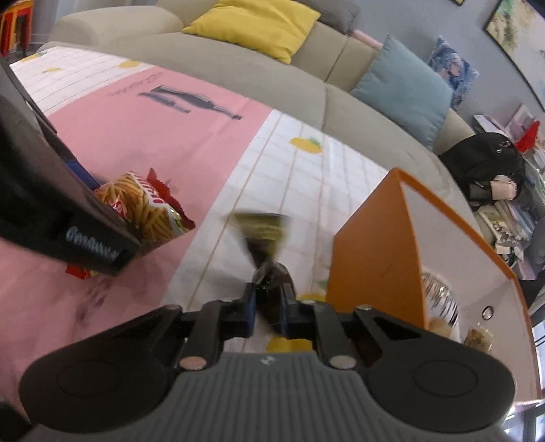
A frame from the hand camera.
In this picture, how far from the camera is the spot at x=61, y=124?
24.3 cm or so.
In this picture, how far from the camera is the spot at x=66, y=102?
27.3 cm or so.
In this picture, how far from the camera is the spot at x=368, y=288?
18.0 cm or so.
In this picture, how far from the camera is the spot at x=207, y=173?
29.0 cm or so.
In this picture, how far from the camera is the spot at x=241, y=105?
45.9 cm or so.
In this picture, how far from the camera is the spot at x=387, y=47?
86.4 cm or so.
